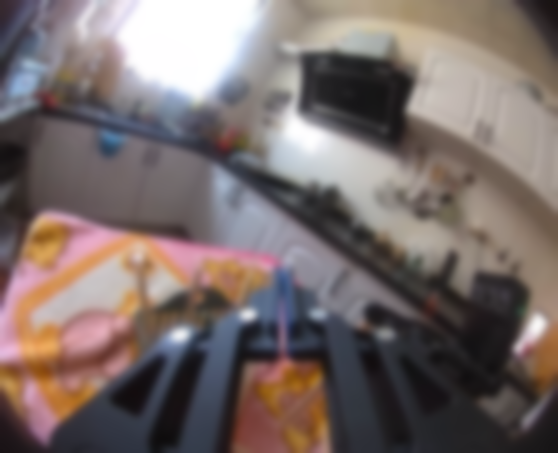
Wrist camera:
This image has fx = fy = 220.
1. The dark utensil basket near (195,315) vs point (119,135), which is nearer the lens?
The dark utensil basket near (195,315)
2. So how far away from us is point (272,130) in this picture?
185.9 cm
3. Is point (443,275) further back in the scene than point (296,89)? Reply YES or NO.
NO
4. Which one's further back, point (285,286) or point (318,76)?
Point (318,76)
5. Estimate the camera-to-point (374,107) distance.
113.1 cm
